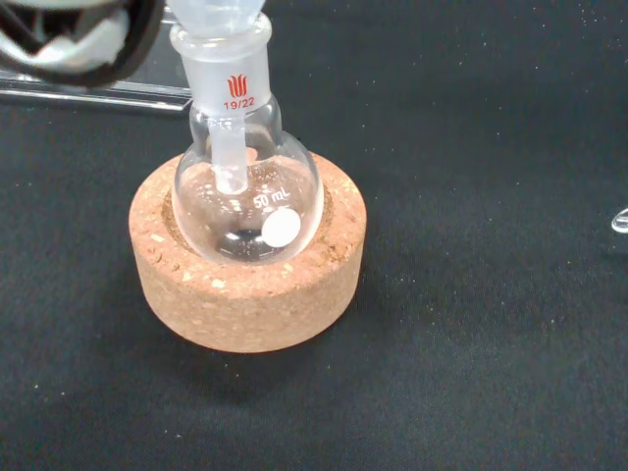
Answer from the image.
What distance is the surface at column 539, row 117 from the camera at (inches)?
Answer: 12.2
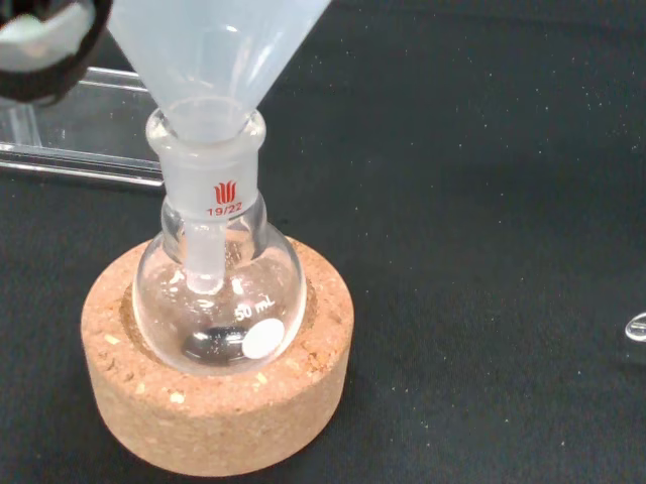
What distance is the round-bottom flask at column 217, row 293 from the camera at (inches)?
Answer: 6.4
